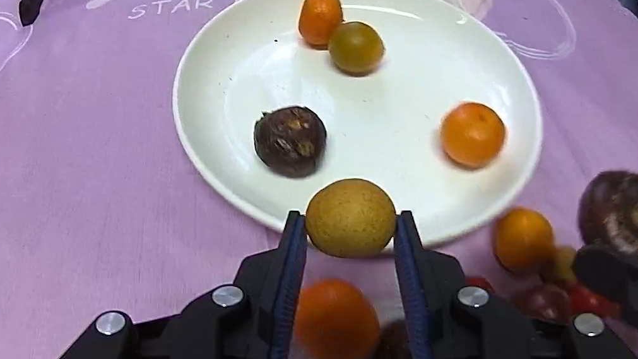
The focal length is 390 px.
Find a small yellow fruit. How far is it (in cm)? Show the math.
Position in the image: (351, 217)
Endpoints: (305, 218), (395, 218)
Size in pixels = 395 - 305 = 90 px
Actual size ~ 2.7 cm
Depth = focal length * actual size / size in pixels = 390 * 2.7 / 90 = 11.7 cm
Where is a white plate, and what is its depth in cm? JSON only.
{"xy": [227, 149], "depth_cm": 23.6}
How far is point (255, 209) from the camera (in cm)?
18.6
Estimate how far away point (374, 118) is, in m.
0.271
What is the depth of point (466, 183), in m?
0.239
